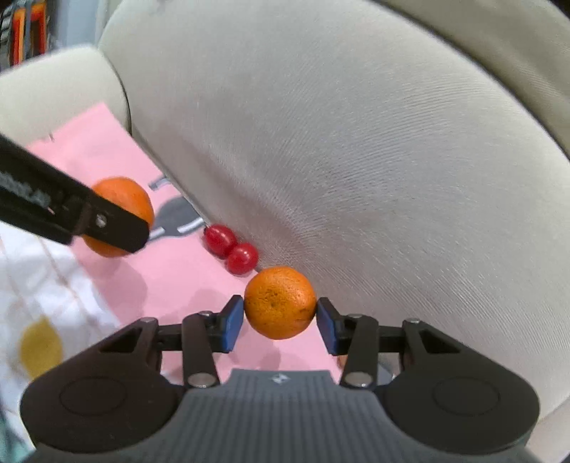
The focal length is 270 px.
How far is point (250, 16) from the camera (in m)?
0.156
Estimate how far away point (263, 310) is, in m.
0.114
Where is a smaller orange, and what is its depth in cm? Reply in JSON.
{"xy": [291, 311], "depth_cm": 11.3}
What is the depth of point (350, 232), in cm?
17.6
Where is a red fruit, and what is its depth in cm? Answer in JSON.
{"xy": [220, 240], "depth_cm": 22.2}
